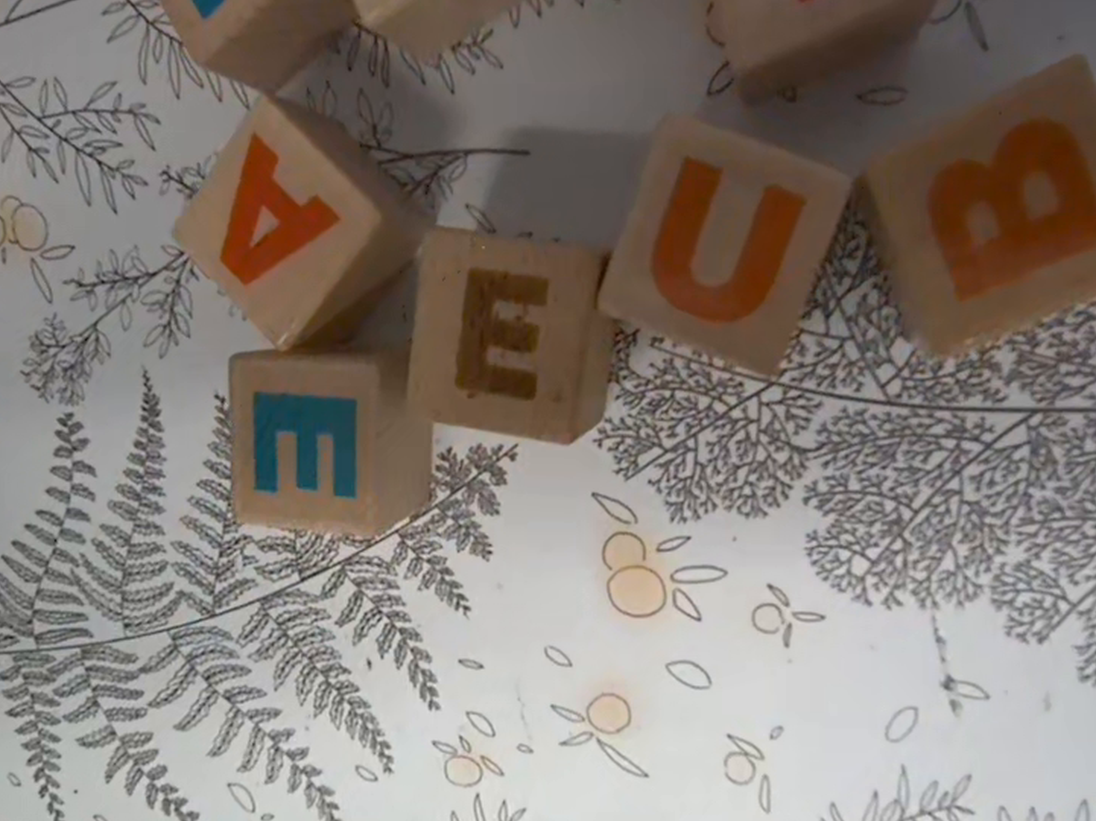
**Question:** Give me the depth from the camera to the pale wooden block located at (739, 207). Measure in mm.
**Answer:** Maybe 154 millimetres.

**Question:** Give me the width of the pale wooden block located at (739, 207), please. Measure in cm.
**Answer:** Probably around 2.9 centimetres.

